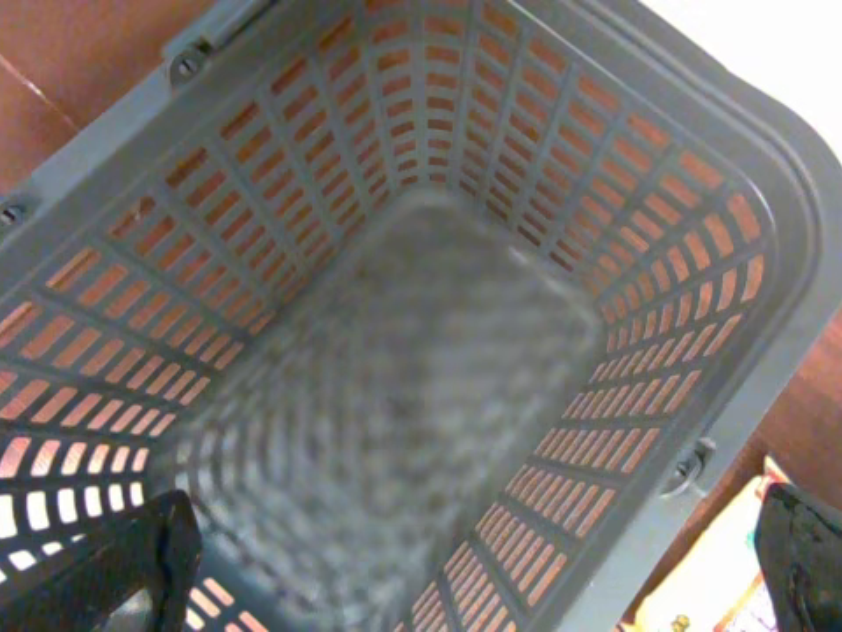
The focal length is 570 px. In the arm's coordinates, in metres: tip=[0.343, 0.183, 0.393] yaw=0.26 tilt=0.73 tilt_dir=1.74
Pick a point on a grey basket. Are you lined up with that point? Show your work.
Grey basket: at (416, 201)
Spot straight below the gripper: (444, 484)
Offset right in the image ≈ -0.030 m
Offset up in the image ≈ 0.241 m
Image right, in the arm's axes = (cos(yaw), sin(yaw)) = (cos(0.26), sin(0.26)) = (0.966, 0.257)
Image up, in the arm's axes = (-sin(yaw), cos(yaw)) = (-0.257, 0.966)
Move = offset right × image right + offset up × image up = -0.030 × (0.966, 0.257) + 0.241 × (-0.257, 0.966) = (-0.091, 0.225) m
New position = tip + move = (0.343, 0.183) + (-0.091, 0.225) = (0.252, 0.408) m
Length of the move = √((-0.091)² + 0.225²) = 0.243 m
Lined up (within 0.02 m)? 0.243 ≥ 0.02, so no
